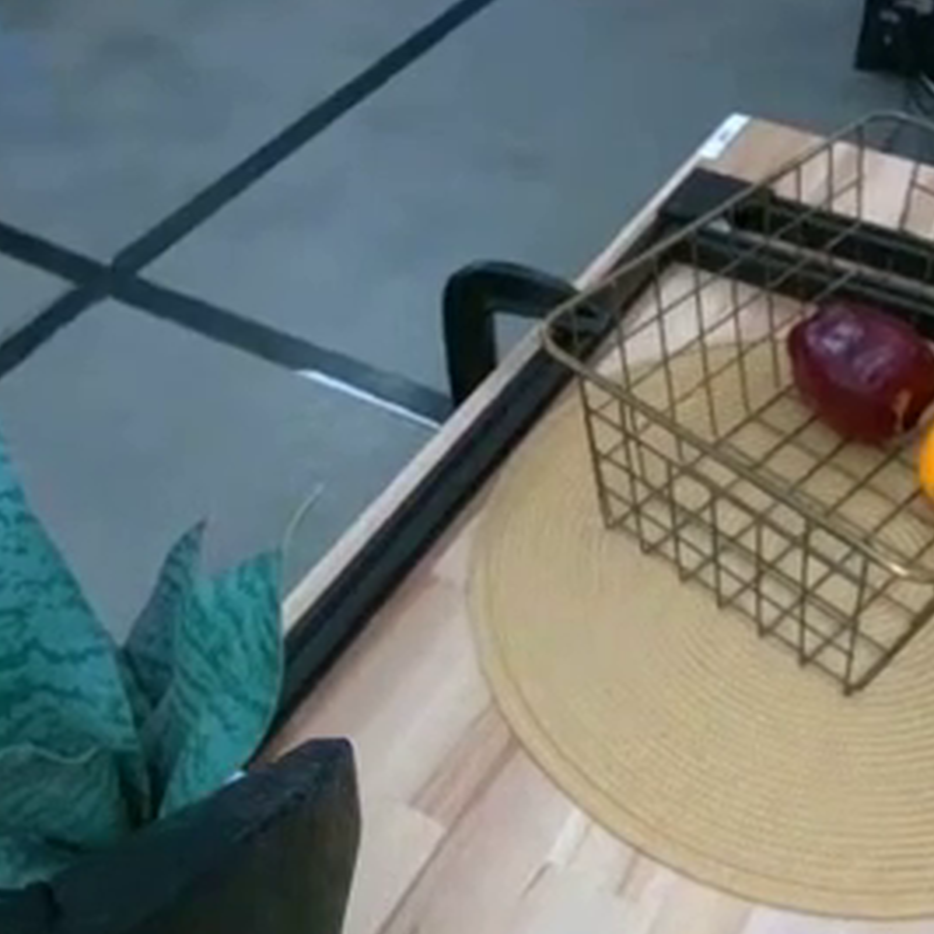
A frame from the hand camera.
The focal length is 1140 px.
Someone directly in front of the camera, looking back at it, wants to face the dark red apple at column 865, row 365. Should they turn left or right?
1) right
2) left
2)
If the dark red apple swapped spots with whatever lies at the centre of the frame, would the dark red apple head right or left?
1) left
2) right
1)
